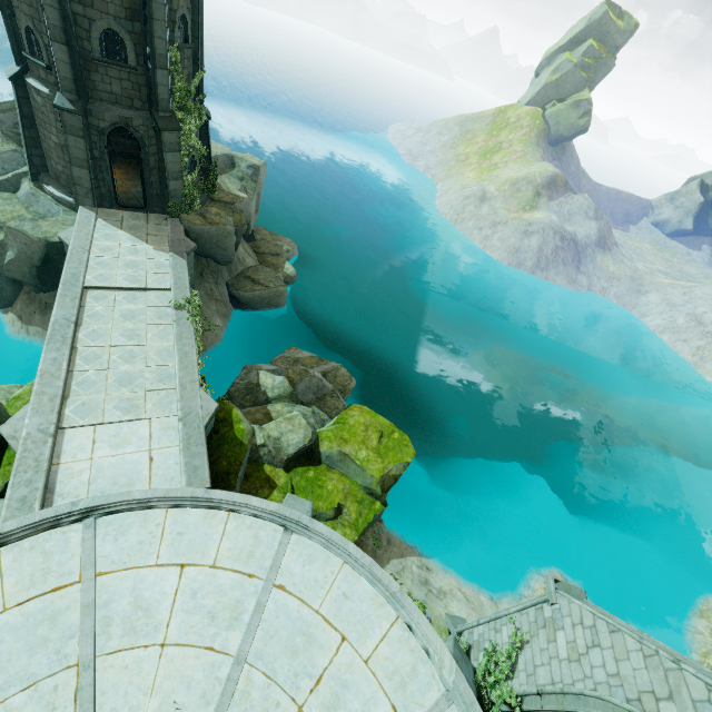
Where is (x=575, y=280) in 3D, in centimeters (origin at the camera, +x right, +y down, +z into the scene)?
(2544, -869, 4122)

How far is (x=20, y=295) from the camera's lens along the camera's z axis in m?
16.3

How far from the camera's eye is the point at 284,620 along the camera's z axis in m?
7.95

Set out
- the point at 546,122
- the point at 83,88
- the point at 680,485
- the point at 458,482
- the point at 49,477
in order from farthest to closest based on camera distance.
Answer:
the point at 546,122
the point at 680,485
the point at 458,482
the point at 83,88
the point at 49,477

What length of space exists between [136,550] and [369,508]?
7.78 metres

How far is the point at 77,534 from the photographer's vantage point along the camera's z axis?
26.0ft

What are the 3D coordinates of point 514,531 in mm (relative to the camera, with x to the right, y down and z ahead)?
(7751, 8567, 17406)

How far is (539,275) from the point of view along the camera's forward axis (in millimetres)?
40344

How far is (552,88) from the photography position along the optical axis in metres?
54.0

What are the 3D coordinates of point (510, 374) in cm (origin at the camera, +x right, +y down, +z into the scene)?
(1535, 183, 3547)

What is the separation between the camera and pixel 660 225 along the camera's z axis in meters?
57.2

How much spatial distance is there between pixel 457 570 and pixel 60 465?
48.2ft

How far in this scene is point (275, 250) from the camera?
25.8 meters

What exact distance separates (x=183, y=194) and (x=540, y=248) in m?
37.5

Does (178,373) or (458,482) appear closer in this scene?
(178,373)

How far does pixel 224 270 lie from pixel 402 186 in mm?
44051

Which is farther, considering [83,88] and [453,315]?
[453,315]

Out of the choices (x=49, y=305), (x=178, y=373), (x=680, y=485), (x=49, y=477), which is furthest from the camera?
(x=680, y=485)

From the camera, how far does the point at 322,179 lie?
5850 cm

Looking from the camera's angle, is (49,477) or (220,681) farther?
(49,477)

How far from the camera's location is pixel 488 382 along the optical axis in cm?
3534

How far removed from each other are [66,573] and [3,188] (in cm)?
1937

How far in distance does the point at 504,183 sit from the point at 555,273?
45.0ft
